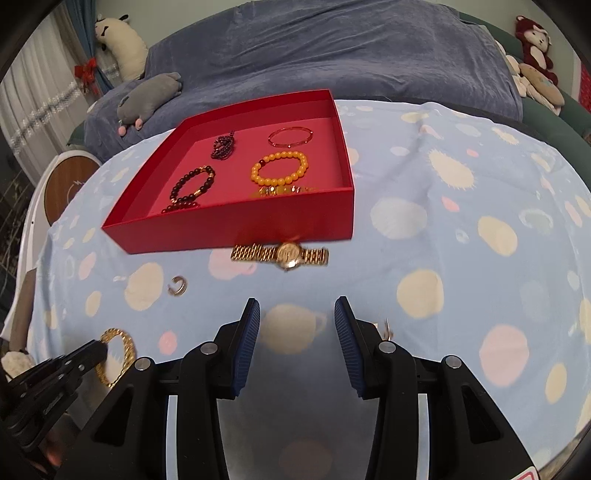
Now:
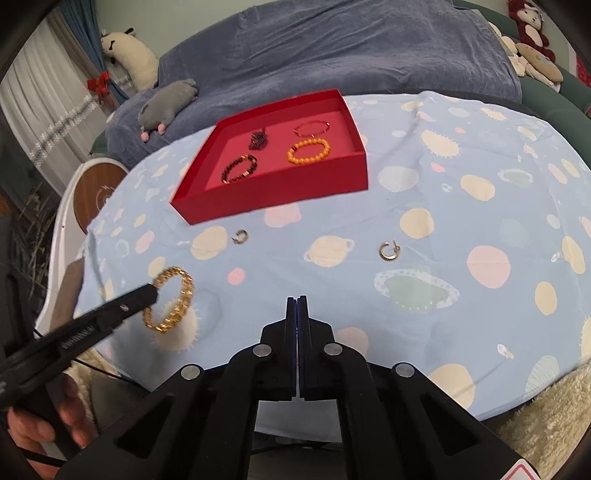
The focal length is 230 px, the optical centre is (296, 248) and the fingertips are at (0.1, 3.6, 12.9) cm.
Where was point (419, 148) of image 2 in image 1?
[426, 174]
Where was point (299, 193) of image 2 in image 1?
[261, 232]
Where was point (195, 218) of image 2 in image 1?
[133, 248]
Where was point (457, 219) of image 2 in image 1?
[473, 285]
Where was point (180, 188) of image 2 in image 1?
[115, 209]
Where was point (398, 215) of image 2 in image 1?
[396, 279]
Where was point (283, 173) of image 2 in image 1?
[238, 206]
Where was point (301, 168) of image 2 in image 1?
[264, 202]
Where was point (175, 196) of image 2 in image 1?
[107, 220]
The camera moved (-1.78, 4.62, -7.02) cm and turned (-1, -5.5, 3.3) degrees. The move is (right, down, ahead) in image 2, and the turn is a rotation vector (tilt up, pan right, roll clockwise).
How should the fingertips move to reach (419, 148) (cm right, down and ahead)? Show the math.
In image 1: (426, 174)
Lens distortion: too large to triangulate
Depth: about 24.6 cm
Right of the camera: about 15.8 cm
Down from the camera: about -12.9 cm
From the fingertips = (right, down, depth) - fingertips = (15.8, -12.9, 24.6) - (0.1, 3.6, 12.9) = (15.7, -16.5, 11.7) cm
If I closed now, would that point be between the fingertips? no
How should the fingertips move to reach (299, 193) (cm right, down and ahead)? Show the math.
In image 1: (261, 232)
Lens distortion: small
Without the rotation = (261, 232) rotated by (1, 5.5, -3.3) degrees = (282, 230)
Shift in y = 230 - 193 = 37 px
Pixels from centre = 230 - 248 = -18 px
Depth = (focal length * move down - pixels from centre * move ahead) / shift = (230 * 4.62 - (-18) * (-7.02)) / 37 = (1062.6 - 126.36) / 37 = 936.24 / 37 = 25.3 cm
Right of the camera: about 0.3 cm
Down from the camera: about -6.2 cm
From the fingertips = (right, down, depth) - fingertips = (0.3, -6.2, 25.3) - (0.1, 3.6, 12.9) = (0.2, -9.8, 12.4) cm
If I closed now, would that point be between the fingertips? no
